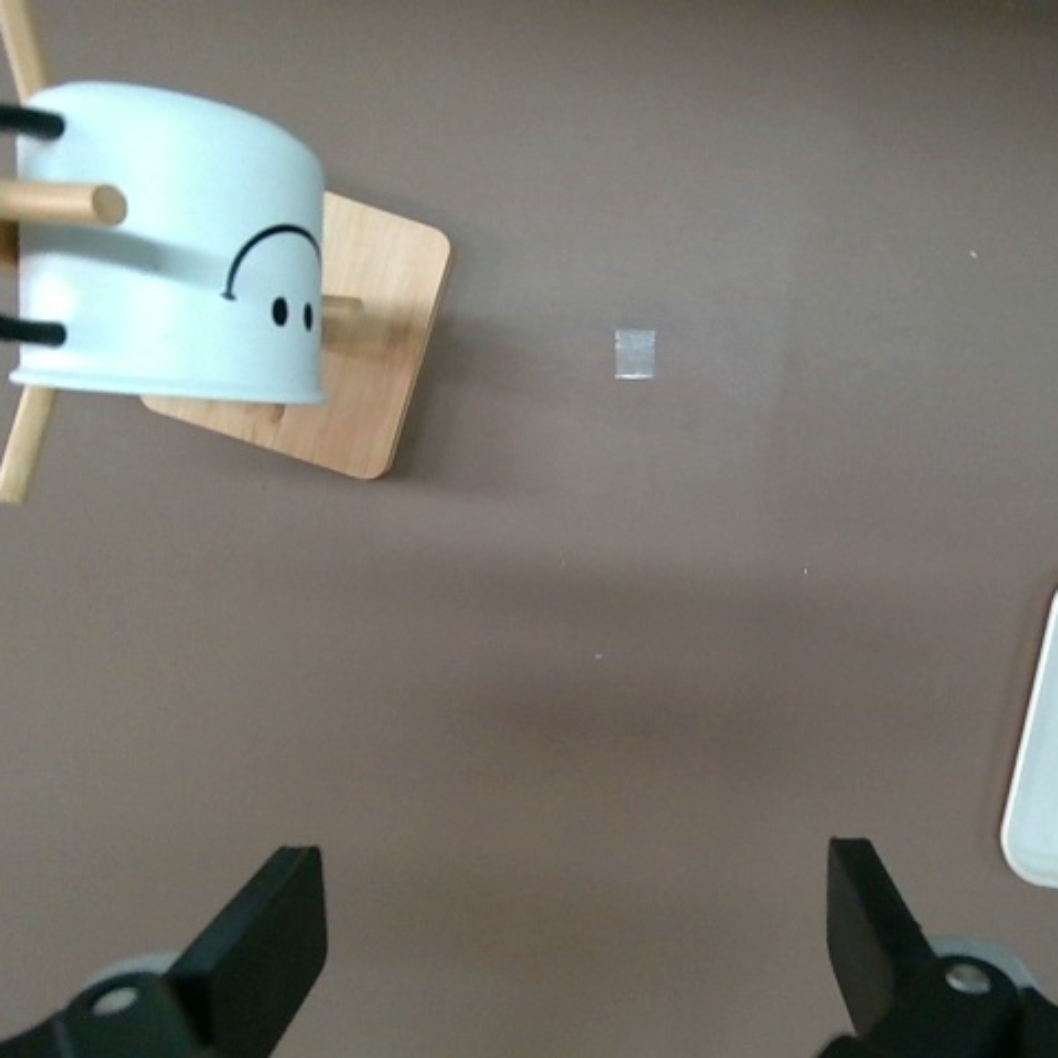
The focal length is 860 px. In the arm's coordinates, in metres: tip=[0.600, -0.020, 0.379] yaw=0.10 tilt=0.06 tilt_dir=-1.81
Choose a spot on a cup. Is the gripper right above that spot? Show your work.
Cup: at (168, 265)
Spot straight below the gripper: (631, 548)
Error right in the image ~ -0.127 m
Error up in the image ~ 0.130 m
Image right, in the arm's axes = (cos(yaw), sin(yaw)) = (cos(0.10), sin(0.10)) = (0.995, 0.100)
Image up, in the arm's axes = (-sin(yaw), cos(yaw)) = (-0.100, 0.995)
Move = error right * image right + error up * image up = -0.127 * (0.995, 0.100) + 0.130 * (-0.100, 0.995) = (-0.139, 0.117) m
Goal = tip + move = (0.600, -0.020) + (-0.139, 0.117) = (0.461, 0.097) m
Distance to move = sqrt((-0.139)**2 + 0.117**2) = 0.182 m
Lined up (within 0.02 m)? 0.182 >= 0.02, so no
